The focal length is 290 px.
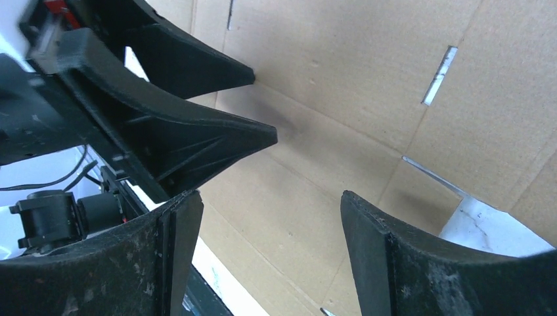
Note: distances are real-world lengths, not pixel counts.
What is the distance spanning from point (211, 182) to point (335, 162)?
0.159 m

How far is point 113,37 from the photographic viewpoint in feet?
0.568

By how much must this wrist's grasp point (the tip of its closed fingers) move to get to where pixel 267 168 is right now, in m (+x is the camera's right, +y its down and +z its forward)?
(-0.006, -0.011, 0.094)

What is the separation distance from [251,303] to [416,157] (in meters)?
0.225

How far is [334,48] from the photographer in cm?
18.3

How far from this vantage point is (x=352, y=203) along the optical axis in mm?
122

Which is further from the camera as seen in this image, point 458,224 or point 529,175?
point 458,224

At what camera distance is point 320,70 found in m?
0.193

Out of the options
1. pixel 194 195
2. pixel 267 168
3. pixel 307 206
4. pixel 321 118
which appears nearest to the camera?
pixel 194 195

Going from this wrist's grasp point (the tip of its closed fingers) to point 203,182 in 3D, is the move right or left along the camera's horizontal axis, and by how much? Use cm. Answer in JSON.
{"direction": "left", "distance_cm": 4.4}

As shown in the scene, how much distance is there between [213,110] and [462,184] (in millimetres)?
139

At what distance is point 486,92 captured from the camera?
5.28 inches

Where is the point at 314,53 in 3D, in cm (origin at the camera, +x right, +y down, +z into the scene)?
(2.3, -7.2, 19.4)

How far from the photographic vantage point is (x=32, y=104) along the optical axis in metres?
0.137

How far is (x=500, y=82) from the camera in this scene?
0.130m

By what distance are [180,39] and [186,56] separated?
13 millimetres

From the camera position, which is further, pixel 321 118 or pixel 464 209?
pixel 321 118

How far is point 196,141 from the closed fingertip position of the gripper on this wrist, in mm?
55

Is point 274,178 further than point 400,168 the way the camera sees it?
Yes

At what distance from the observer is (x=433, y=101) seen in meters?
0.150

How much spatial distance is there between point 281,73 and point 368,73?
0.230 ft

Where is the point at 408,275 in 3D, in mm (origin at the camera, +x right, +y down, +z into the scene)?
(31, 28, 69)

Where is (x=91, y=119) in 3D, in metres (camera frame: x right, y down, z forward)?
(-0.089, -0.019, 0.133)

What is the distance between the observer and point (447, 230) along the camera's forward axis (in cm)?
15.5

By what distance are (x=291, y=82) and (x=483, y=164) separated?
0.130 meters

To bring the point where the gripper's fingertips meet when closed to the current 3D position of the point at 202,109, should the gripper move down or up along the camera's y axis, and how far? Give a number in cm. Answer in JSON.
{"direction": "up", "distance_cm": 4.6}

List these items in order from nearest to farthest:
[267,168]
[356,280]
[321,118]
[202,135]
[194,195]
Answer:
1. [356,280]
2. [194,195]
3. [202,135]
4. [321,118]
5. [267,168]
